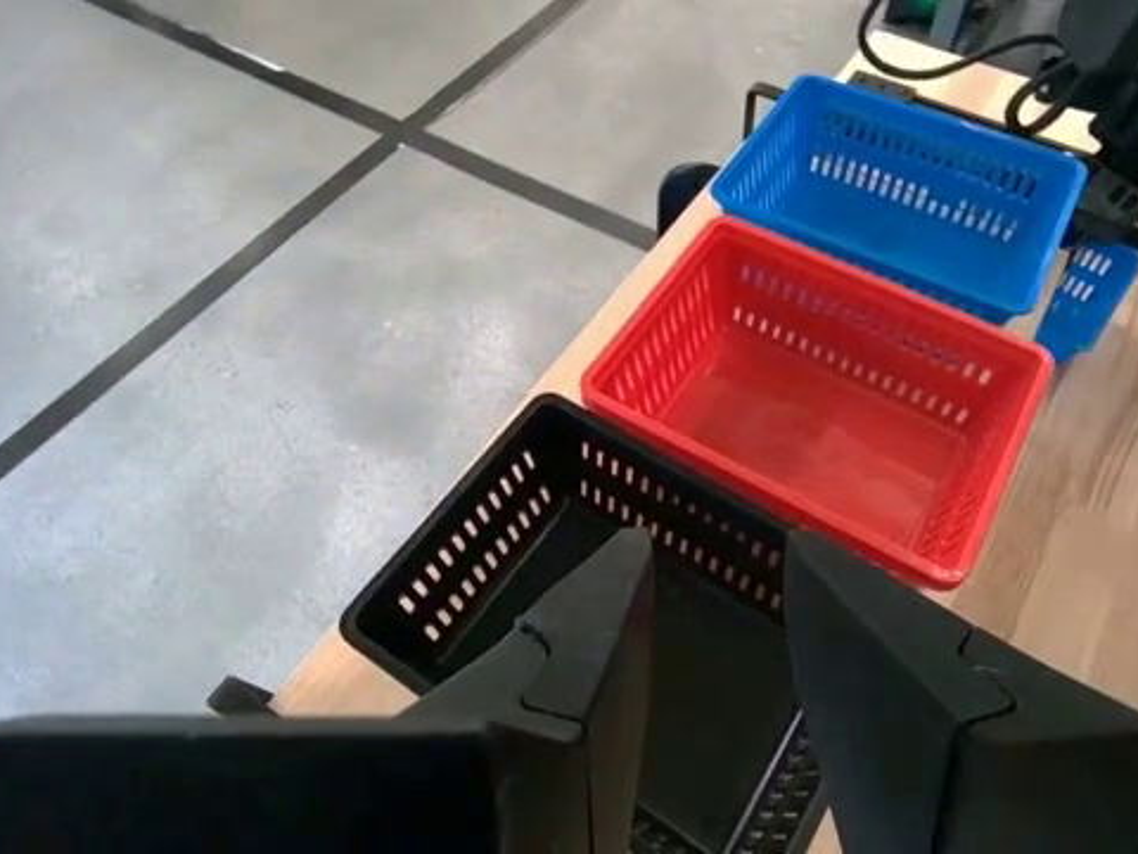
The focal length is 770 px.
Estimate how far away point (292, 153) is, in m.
2.05
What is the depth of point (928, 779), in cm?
6.4
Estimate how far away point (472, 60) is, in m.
2.29
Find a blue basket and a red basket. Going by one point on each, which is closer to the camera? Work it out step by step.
Blue basket: at (885, 150), depth ~ 47.5 cm
Red basket: at (849, 399), depth ~ 37.7 cm
Compare the depths: 37.7 < 47.5
Closer: red basket
